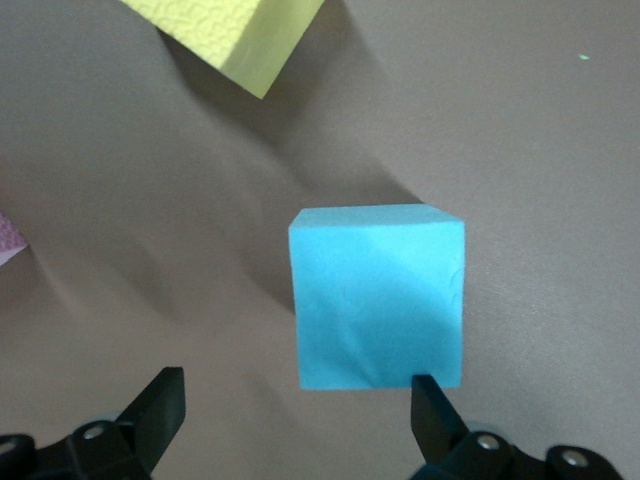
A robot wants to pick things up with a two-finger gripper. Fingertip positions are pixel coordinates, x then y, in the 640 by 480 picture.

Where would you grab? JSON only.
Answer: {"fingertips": [[275, 288], [470, 280]]}

